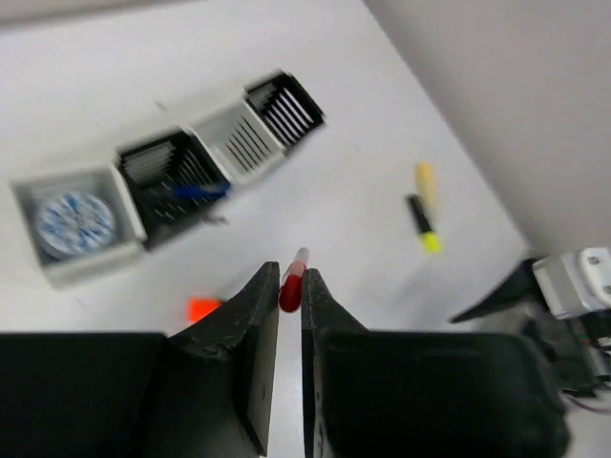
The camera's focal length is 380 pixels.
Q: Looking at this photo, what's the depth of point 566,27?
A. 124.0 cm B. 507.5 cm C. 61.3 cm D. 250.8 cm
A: C
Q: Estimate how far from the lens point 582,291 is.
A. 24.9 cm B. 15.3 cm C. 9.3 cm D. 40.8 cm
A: A
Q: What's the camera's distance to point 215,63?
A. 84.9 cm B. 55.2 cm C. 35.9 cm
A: B
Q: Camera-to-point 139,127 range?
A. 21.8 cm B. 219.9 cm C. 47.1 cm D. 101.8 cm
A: C
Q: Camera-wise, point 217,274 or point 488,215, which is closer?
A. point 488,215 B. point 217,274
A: B
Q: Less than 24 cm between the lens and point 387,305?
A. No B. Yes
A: A
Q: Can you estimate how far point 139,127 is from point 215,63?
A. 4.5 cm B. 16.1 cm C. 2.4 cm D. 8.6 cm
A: B
